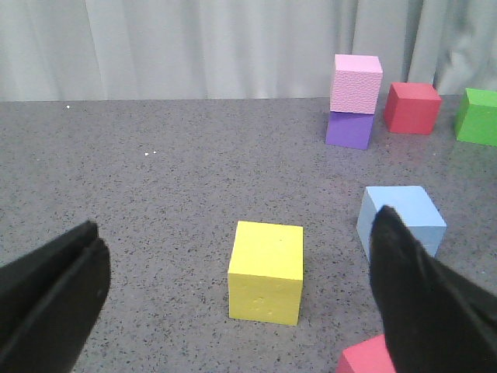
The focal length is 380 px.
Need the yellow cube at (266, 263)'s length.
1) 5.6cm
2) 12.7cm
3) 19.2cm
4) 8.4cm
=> 4) 8.4cm
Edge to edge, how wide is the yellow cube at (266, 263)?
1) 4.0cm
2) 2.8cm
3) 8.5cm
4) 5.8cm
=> 4) 5.8cm
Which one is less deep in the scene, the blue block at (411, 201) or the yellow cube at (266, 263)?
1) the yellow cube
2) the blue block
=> 1) the yellow cube
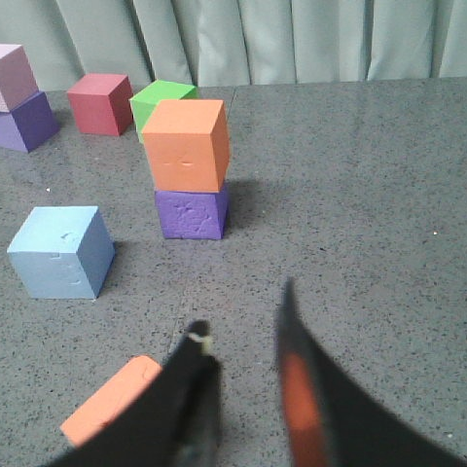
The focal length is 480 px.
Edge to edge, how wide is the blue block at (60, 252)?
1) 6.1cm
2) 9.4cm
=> 2) 9.4cm
